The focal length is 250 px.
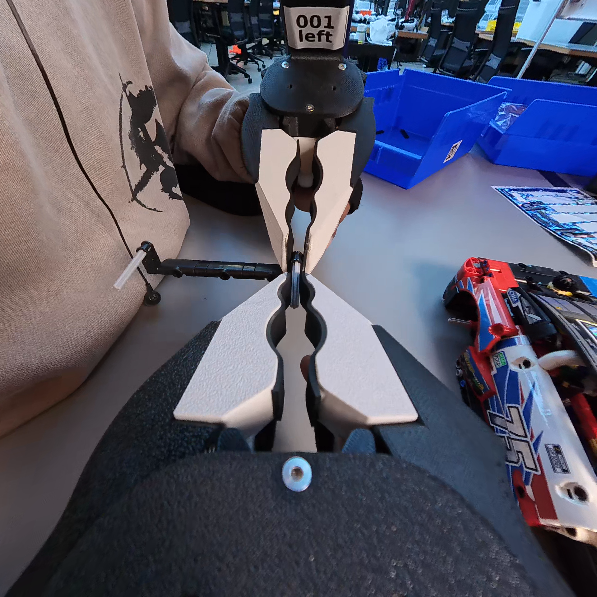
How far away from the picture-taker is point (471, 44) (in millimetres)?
3110

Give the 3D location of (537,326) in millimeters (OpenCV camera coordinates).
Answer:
(148, 17, 155)

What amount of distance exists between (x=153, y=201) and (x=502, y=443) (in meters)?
0.33

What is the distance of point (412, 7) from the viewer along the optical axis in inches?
102.00

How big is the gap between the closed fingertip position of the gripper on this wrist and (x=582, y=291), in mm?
224

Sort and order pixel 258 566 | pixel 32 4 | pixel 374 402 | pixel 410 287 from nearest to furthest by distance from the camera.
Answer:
pixel 258 566
pixel 374 402
pixel 32 4
pixel 410 287

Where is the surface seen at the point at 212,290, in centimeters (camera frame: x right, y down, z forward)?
(-8.1, -0.8, 23.4)

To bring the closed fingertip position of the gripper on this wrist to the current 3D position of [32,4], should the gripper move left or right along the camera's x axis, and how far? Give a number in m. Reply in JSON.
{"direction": "left", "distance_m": 0.145}

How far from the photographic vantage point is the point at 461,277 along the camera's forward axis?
22.0 cm

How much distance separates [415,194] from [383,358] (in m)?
0.38

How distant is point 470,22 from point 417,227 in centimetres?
473.1

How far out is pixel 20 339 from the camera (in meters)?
0.14

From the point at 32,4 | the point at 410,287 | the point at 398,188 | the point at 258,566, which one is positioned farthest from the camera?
the point at 398,188

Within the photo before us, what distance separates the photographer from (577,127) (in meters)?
0.41

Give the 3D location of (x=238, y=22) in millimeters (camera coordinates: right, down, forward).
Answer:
(-827, -3836, 3478)

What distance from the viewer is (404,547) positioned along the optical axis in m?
0.04

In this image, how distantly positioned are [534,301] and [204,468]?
21.0cm

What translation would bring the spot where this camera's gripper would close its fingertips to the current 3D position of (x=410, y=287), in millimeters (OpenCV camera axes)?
(113, 3, 100)

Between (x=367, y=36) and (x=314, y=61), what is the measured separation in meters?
2.75

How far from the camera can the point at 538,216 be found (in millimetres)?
360

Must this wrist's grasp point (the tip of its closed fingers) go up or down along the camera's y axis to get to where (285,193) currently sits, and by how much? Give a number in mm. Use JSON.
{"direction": "up", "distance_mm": 54}

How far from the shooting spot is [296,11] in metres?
0.15

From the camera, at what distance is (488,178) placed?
0.44 meters

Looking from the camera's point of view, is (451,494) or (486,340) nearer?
(451,494)

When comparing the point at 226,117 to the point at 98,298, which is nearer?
the point at 98,298

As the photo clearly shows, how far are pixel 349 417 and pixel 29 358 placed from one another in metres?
0.18

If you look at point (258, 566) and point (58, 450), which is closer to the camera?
point (258, 566)
